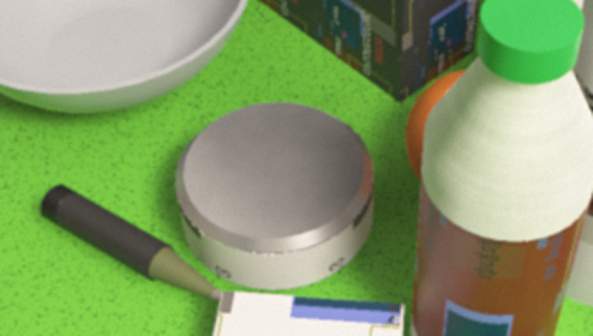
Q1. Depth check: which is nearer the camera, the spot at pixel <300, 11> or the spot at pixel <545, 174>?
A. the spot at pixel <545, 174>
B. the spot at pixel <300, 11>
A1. A

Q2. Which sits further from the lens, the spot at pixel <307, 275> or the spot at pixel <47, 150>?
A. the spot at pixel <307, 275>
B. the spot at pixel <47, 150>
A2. B

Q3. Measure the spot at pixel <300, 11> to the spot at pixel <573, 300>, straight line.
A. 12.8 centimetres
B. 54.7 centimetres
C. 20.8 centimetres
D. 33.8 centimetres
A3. C

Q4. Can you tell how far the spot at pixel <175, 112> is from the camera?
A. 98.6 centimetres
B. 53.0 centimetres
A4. B

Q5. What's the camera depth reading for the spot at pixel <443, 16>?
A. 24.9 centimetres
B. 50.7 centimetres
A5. B

